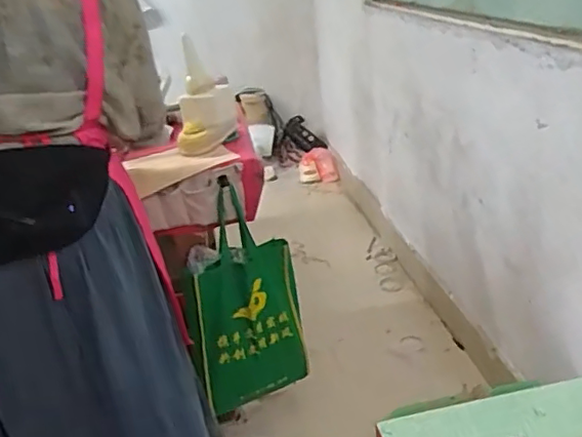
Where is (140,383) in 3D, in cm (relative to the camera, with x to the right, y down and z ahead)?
(-26.5, 29.1, 104.9)

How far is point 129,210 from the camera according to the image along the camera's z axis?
1020 mm

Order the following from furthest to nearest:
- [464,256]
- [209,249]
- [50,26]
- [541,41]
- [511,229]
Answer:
[464,256] → [511,229] → [209,249] → [541,41] → [50,26]

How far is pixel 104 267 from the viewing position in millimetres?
960

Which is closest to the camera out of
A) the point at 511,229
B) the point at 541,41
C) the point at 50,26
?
the point at 50,26

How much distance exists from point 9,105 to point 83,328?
14.87 inches

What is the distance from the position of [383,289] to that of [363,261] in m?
0.262

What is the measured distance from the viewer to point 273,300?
4.899 ft

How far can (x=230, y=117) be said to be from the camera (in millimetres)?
1543

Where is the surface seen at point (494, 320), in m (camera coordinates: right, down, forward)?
(0.585, 0.293, 1.707)

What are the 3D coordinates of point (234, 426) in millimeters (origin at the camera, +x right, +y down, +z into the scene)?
(-158, 576, 1645)

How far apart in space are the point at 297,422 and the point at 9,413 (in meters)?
0.811

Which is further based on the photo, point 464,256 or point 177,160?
point 464,256

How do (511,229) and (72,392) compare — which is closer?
(72,392)

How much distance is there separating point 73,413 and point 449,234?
51.06 inches

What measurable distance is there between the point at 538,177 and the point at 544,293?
0.912ft

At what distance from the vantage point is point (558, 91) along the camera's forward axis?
1.232 meters

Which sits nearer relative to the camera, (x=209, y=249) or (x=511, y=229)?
(x=209, y=249)

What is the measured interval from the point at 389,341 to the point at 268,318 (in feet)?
1.936

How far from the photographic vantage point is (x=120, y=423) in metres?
1.100

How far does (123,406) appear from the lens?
108.1 centimetres

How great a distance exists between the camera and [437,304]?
2042 mm

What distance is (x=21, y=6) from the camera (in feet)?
2.917
